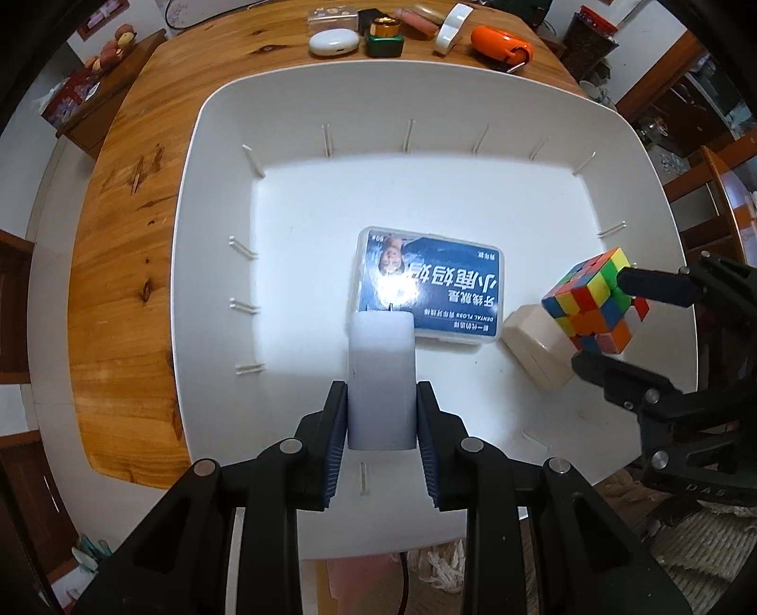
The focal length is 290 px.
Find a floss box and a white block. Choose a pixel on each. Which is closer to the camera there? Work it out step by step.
Floss box: pixel (428, 288), depth ~ 15.4 cm
White block: pixel (381, 373), depth ~ 10.3 cm
Depths: 10.3 < 15.4
Closer to the camera: white block
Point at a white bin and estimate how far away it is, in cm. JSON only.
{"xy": [222, 141], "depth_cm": 12.9}
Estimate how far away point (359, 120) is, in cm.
16.0
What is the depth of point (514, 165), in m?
0.204
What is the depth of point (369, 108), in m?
0.150
